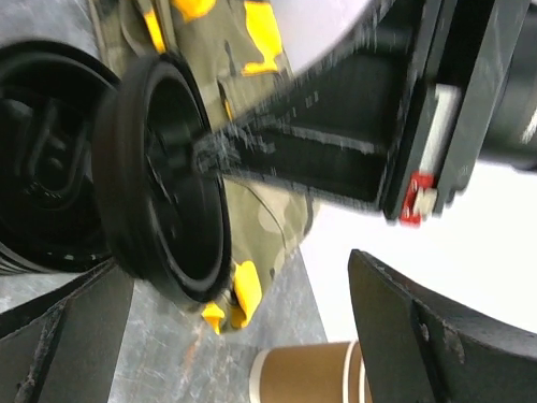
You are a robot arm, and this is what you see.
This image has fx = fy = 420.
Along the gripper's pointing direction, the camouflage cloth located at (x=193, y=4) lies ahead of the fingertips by 210mm.
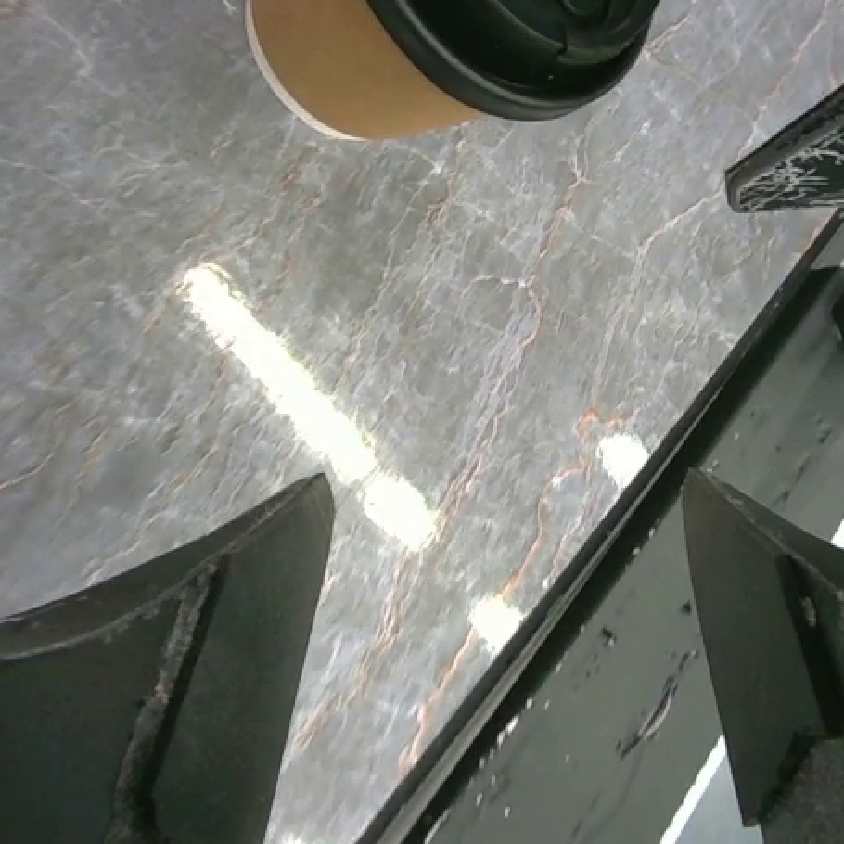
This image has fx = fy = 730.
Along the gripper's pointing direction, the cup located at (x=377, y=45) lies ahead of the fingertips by 82mm.
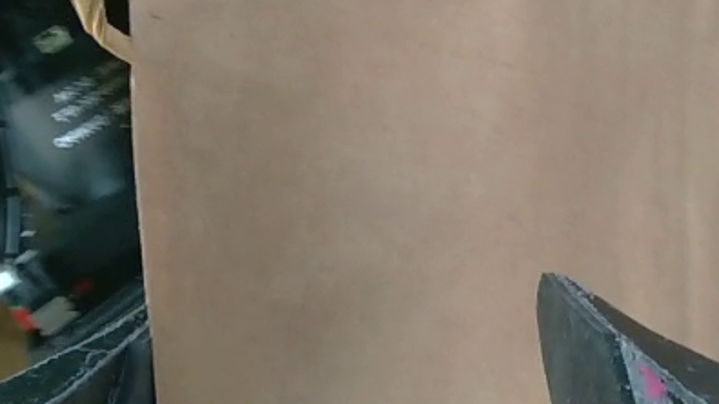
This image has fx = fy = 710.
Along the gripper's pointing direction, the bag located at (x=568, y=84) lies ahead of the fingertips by 93mm.
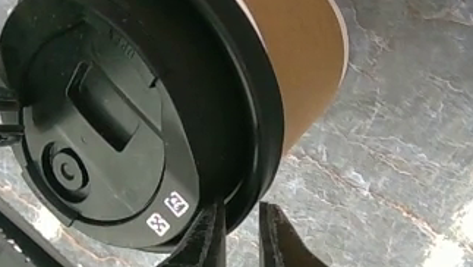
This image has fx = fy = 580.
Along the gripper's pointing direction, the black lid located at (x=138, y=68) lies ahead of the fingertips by 12mm.
